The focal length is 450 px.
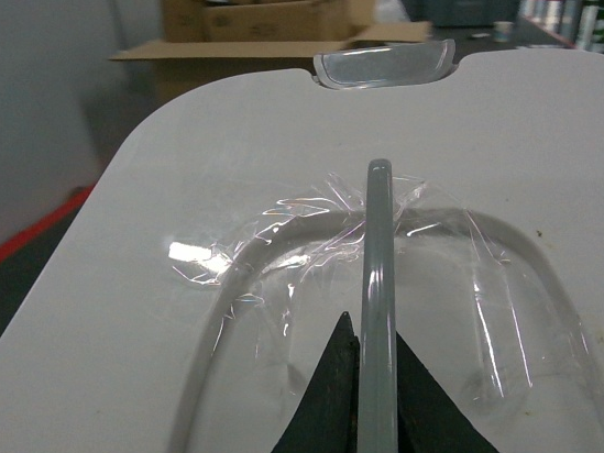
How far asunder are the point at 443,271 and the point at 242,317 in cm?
5.9

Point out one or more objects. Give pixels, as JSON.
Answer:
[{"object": "translucent latch", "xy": [382, 66]}, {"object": "lid", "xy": [512, 178]}]

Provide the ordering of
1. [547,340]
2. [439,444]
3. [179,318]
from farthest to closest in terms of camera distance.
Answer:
[179,318] > [547,340] > [439,444]

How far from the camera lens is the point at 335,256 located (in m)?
0.137

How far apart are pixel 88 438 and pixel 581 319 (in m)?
0.124

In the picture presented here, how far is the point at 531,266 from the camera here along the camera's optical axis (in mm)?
122

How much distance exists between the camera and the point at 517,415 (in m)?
0.096

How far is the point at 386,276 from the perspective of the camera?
0.081 meters

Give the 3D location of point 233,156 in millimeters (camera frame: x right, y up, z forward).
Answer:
(-27, 28, 179)

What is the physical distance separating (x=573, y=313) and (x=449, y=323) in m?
0.031

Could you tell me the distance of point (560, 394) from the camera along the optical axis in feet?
0.318

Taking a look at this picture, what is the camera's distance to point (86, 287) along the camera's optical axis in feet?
0.458

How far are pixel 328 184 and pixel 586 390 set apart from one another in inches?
3.83

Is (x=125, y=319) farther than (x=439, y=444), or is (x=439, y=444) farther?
(x=125, y=319)

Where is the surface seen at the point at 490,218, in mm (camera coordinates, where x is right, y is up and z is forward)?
(58, 3, 134)

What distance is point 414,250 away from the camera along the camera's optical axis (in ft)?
0.433

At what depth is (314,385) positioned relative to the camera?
0.242ft

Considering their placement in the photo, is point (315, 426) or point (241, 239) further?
point (241, 239)
